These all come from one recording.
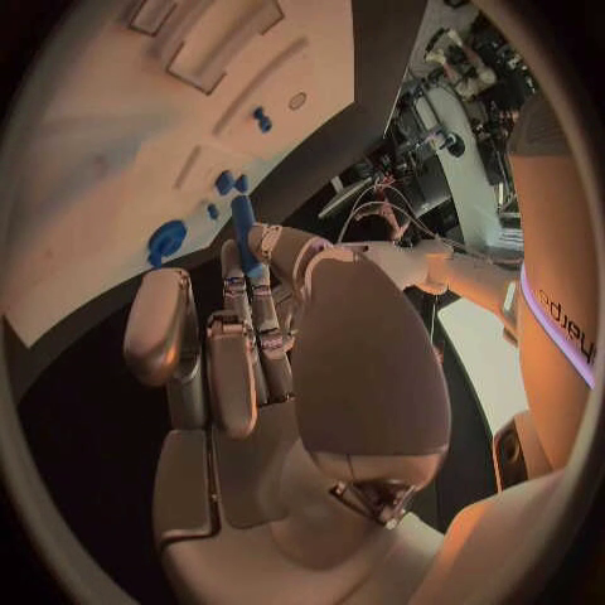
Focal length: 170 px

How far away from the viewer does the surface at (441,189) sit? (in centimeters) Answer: 97.3 cm
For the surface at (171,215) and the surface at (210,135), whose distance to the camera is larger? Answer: the surface at (171,215)
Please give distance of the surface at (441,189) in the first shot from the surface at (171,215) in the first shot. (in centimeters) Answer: 167.3 cm
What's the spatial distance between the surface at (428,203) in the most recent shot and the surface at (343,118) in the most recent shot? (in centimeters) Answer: 134.3 cm
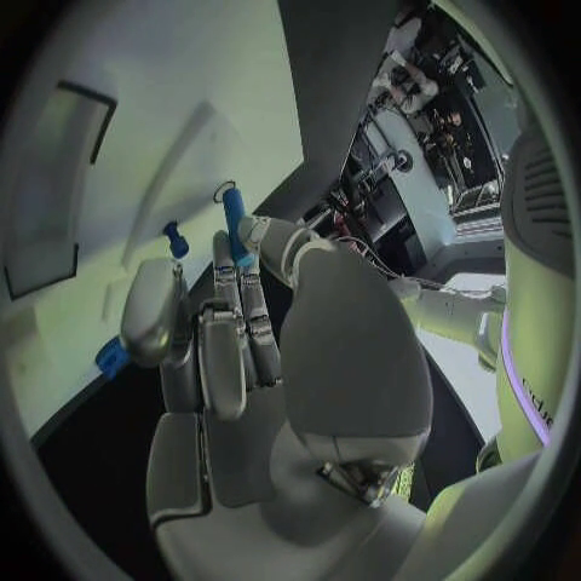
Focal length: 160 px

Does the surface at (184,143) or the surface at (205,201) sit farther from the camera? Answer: the surface at (205,201)
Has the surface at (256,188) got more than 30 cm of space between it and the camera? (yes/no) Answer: no
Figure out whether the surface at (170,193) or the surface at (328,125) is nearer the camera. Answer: the surface at (170,193)
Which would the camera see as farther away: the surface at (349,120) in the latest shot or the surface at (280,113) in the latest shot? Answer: the surface at (349,120) in the latest shot
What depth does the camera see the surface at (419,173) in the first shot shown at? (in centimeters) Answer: 99.6 cm
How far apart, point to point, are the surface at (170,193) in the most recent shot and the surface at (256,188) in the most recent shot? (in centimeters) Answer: 10.8 cm
